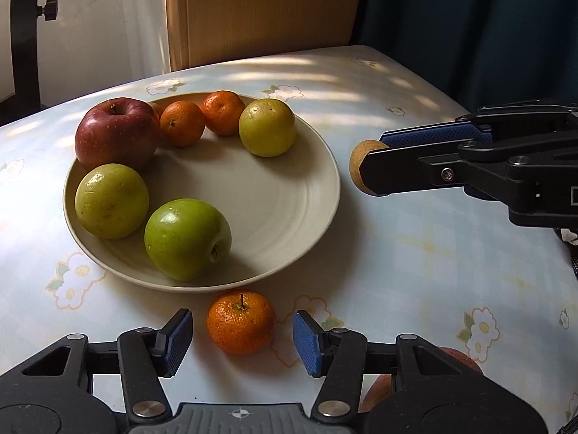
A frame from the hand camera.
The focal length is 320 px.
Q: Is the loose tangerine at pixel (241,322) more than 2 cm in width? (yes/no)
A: Yes
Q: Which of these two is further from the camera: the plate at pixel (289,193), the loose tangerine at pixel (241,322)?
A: Probably the plate.
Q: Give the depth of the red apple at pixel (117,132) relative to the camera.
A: Depth: 18.3 cm.
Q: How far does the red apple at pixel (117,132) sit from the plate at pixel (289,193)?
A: The distance is about 12.9 cm.
